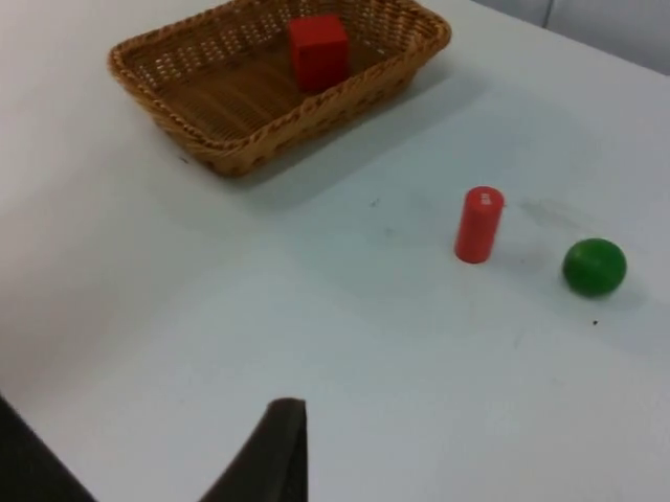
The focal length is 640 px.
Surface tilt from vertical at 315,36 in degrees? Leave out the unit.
87

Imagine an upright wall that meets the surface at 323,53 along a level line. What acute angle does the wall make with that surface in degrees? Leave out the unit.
1

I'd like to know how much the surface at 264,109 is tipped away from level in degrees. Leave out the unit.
0

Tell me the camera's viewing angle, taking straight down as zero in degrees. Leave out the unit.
42

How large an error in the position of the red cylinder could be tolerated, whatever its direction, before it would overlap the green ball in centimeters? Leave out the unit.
5

